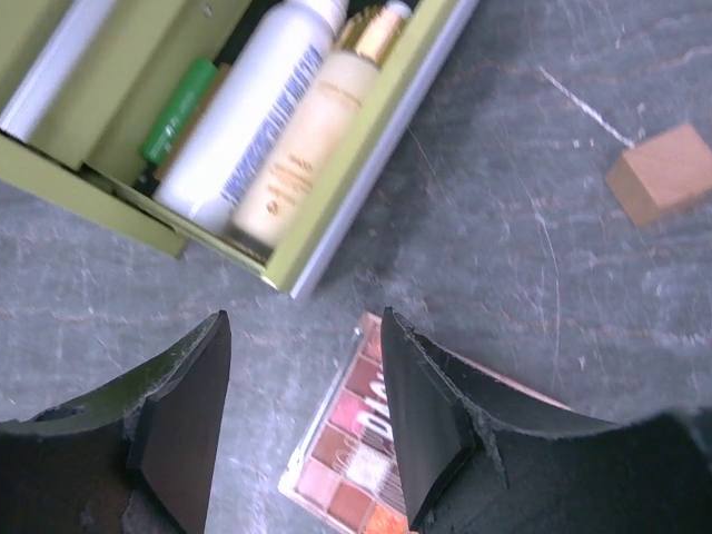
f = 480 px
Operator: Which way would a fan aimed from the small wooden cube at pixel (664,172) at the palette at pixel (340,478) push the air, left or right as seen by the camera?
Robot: left
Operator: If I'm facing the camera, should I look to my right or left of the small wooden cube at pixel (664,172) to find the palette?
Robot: right
